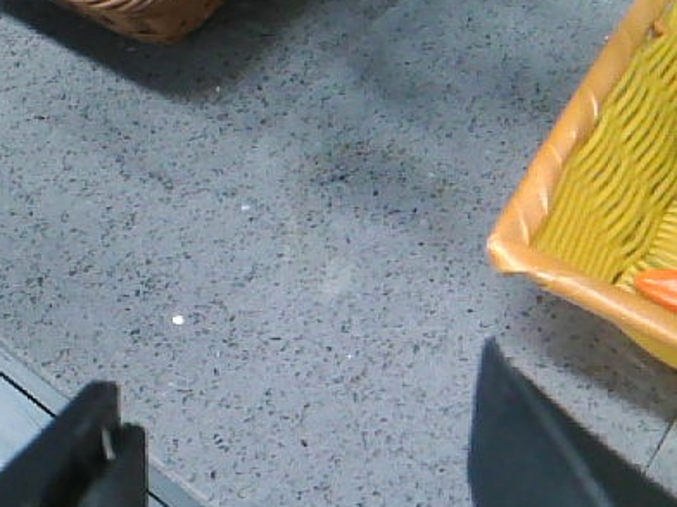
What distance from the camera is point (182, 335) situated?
347mm

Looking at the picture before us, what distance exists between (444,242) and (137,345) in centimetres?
13.6

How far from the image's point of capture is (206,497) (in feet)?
1.014

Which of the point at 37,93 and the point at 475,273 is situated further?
the point at 37,93

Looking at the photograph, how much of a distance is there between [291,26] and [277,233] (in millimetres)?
139

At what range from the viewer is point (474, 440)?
4.50 inches

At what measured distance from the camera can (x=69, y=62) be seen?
1.464 ft

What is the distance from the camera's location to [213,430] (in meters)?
0.323

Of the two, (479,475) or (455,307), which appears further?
(455,307)

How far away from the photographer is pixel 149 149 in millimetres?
407

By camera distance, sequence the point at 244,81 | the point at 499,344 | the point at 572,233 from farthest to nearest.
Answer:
the point at 244,81, the point at 499,344, the point at 572,233

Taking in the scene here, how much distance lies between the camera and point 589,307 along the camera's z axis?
269mm

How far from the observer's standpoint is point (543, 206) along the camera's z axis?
0.293 metres

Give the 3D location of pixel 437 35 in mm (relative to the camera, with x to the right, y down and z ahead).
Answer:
(52, -114, 443)

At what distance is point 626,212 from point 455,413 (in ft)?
0.332

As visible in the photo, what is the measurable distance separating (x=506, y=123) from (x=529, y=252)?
14.1 centimetres

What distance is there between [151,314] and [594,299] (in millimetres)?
179

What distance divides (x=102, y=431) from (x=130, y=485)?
0.014 m

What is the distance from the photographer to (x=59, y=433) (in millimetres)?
95

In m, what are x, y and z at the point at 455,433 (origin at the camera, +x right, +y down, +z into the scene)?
(0.042, 0.065, 0.319)

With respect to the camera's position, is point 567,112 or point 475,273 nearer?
point 567,112

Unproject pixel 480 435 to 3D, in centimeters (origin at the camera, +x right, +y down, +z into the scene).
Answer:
(1.8, 2.3, 11.0)

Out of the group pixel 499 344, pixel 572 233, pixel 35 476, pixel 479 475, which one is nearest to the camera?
pixel 35 476
